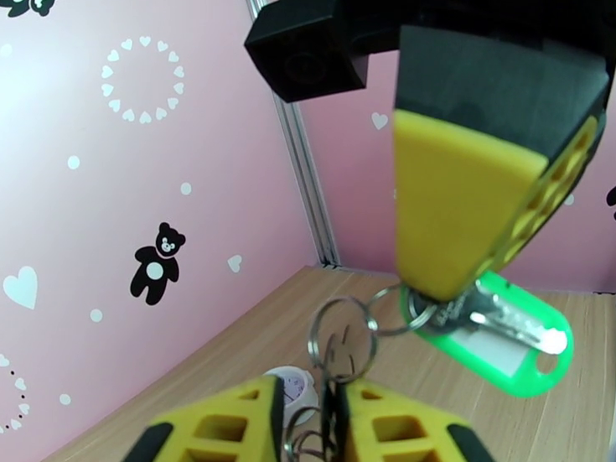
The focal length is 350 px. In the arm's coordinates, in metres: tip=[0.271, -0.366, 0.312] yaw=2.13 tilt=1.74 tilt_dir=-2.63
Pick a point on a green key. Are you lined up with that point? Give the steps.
Green key: pixel (513, 355)
Where the gripper would land if lowered vertically: below the picture
Gap right in the picture ≈ 0.049 m
Gap up in the picture ≈ -0.019 m, ignoring height (the point only appears above the landing spot because of the viewpoint)
Picture right, in the arm's axes = (cos(yaw), sin(yaw)) = (cos(2.13), sin(2.13)) = (-0.531, 0.848)
Picture up, in the arm's axes = (-sin(yaw), cos(yaw)) = (-0.848, -0.531)
Move = gap right * picture right + gap up * picture up = 0.049 * (-0.531, 0.848) + (-0.019) * (-0.848, -0.531) = (-0.010, 0.052) m
New position = tip + move = (0.271, -0.366) + (-0.010, 0.052) = (0.261, -0.314) m
Length of the move = sqrt((-0.010)^2 + 0.052^2) = 0.053 m
Lined up (within 0.02 m)? 0.053 >= 0.02, so no
